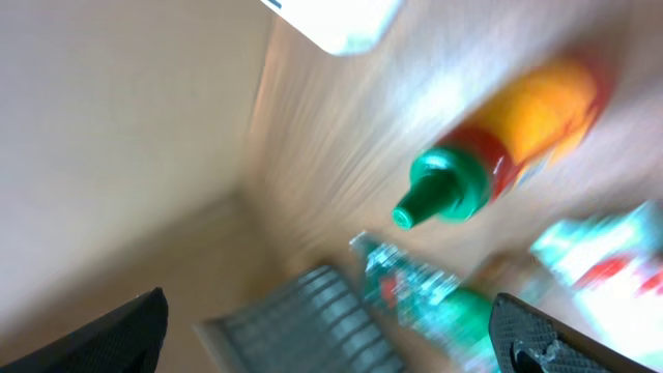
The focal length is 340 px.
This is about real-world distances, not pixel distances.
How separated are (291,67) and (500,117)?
36.9 cm

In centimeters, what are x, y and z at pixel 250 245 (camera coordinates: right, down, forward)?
(-24.2, 18.4, 104.1)

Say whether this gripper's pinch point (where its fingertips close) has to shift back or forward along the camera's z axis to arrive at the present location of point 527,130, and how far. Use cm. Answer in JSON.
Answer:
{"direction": "forward", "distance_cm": 8.8}

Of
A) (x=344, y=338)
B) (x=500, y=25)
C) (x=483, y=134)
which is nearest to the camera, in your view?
(x=483, y=134)

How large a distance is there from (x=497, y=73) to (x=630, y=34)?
8.2 cm

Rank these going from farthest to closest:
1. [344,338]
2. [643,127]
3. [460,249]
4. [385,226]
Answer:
[344,338] > [385,226] > [460,249] > [643,127]

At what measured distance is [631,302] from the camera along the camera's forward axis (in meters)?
0.239

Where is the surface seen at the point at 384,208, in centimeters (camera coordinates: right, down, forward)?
(8.2, 3.4, 48.5)

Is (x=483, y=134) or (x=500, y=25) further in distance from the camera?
(x=500, y=25)

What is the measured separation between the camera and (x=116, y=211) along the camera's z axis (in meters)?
0.691

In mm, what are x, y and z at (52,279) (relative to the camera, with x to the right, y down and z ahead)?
(-643, 219, 775)

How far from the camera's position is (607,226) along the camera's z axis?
0.237 metres

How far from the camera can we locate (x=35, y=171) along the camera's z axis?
43.9cm

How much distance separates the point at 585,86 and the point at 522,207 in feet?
0.415

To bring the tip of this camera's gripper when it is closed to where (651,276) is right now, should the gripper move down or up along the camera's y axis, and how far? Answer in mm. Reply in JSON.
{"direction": "down", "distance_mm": 25}

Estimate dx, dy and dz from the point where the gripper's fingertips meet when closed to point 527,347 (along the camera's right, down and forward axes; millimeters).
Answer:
(47, 3, -17)

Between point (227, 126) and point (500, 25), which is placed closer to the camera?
point (500, 25)

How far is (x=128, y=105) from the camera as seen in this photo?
44.6 cm

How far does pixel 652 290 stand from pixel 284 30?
18.27 inches

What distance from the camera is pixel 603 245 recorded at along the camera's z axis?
235mm

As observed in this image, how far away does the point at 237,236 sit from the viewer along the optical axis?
1.039m

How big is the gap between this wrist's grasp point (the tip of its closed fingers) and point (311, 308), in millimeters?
563

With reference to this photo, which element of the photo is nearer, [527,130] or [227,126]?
[527,130]

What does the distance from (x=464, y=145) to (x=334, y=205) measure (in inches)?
17.34

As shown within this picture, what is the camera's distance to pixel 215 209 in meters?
1.044

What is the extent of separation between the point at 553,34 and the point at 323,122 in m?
0.316

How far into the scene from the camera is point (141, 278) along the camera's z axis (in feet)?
3.014
